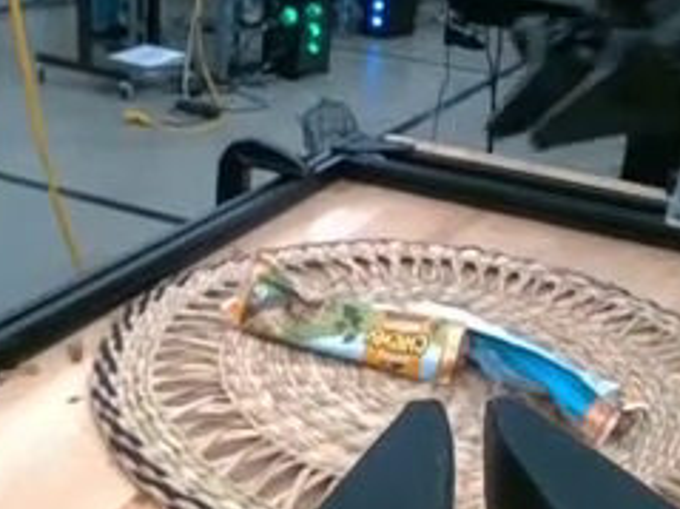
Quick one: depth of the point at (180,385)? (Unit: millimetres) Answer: Maybe 466 millimetres.
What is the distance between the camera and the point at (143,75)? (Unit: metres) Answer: Roughly 4.813 metres from the viewpoint.
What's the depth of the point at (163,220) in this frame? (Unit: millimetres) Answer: 3171 millimetres, roughly.
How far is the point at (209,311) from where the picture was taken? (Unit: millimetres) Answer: 548 millimetres or so.
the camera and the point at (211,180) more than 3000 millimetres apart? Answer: Yep
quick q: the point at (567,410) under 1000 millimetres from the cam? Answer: Yep
